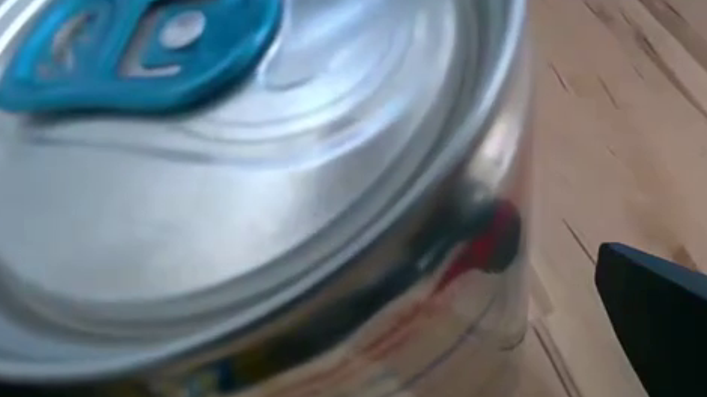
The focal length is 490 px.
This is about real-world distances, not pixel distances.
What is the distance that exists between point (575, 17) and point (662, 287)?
15.0 centimetres

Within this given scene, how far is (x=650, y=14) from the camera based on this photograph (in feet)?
0.602

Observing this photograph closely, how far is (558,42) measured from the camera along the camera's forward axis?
0.190 m

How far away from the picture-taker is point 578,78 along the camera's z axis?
0.180 m

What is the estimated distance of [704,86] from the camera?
0.536 feet

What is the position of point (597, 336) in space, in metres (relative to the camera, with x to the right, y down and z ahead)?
(0.072, 0.040, 0.140)

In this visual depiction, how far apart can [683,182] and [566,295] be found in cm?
5.5

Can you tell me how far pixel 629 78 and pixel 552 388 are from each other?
4.54 inches

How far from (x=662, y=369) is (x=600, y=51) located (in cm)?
14.0

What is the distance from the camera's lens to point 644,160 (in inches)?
6.23

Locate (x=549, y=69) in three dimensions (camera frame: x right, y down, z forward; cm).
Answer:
(7.8, -5.1, 18.6)

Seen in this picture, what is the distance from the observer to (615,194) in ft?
0.512

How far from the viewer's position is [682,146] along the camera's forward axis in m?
0.156

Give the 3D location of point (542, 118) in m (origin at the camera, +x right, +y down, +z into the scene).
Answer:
(0.071, -0.030, 0.177)

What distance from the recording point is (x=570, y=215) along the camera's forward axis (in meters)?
0.158

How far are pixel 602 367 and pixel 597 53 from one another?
118 mm

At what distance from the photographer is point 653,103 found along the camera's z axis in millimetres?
166
